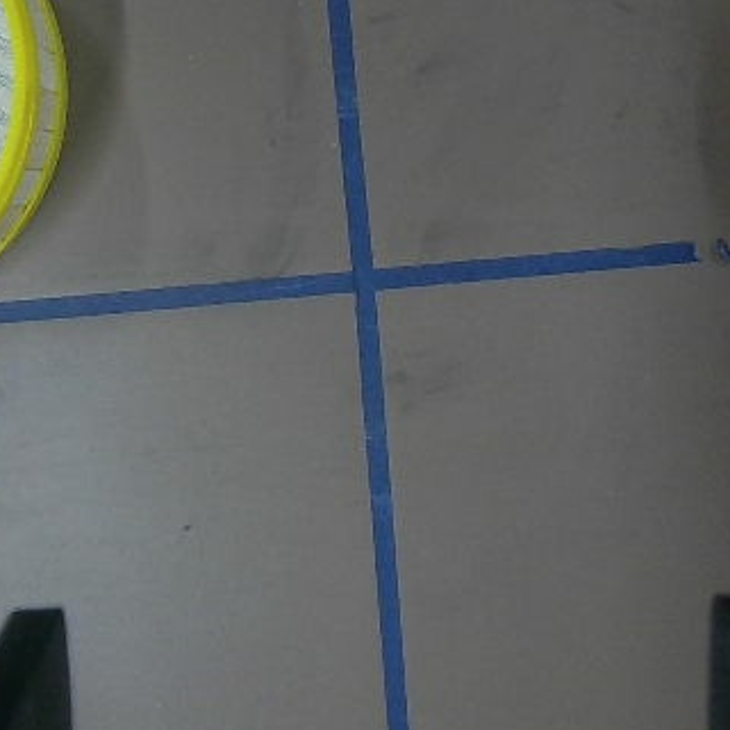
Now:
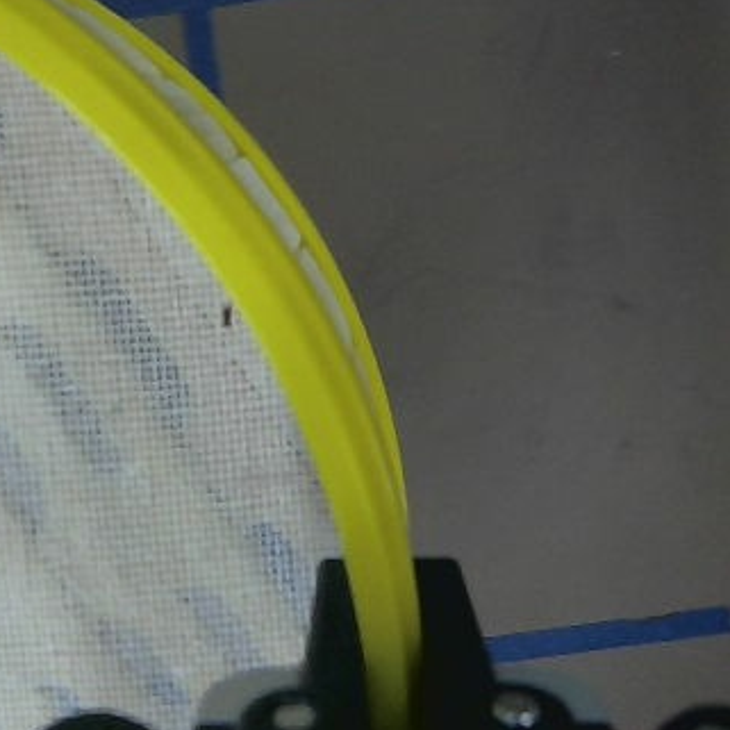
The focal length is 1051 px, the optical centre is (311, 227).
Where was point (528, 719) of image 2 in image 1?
on the gripper
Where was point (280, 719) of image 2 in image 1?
on the gripper
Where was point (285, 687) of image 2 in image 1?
on the gripper
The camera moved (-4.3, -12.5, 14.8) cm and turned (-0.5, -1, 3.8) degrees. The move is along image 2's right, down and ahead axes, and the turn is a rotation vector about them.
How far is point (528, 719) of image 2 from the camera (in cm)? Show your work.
In image 1: it moves with the camera, so can't triangulate
Depth by eye ≈ 11.1 cm
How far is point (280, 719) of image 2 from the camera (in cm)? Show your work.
In image 1: it moves with the camera, so can't triangulate
Depth by eye ≈ 11.2 cm
